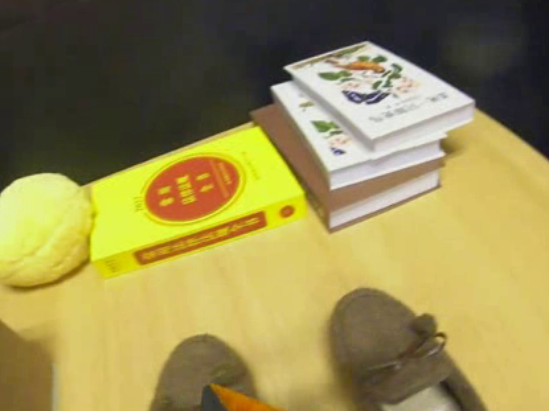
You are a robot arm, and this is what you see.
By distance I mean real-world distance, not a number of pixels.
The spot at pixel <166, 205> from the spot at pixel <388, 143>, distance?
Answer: 10.7 inches
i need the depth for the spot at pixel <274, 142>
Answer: 22.7 inches
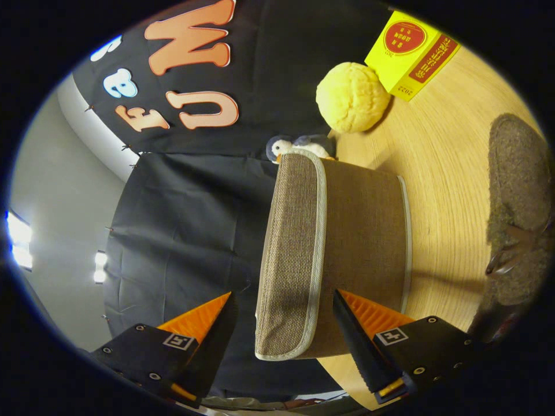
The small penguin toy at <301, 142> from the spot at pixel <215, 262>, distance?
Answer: 29.3 inches
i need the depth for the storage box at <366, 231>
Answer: 7.3 inches
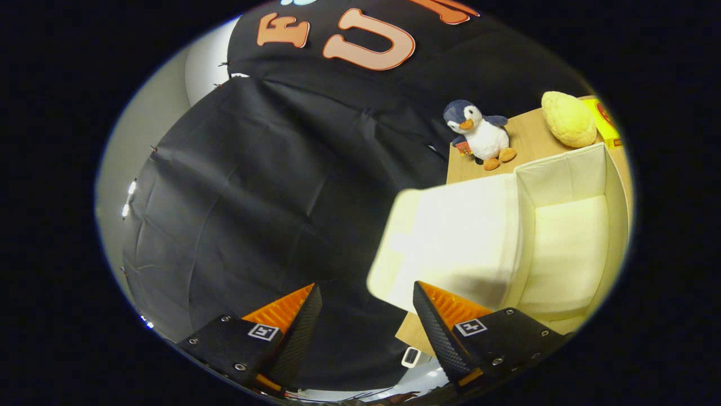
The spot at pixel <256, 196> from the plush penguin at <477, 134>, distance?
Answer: 28.5 inches
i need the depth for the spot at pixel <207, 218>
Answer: 19.1 inches
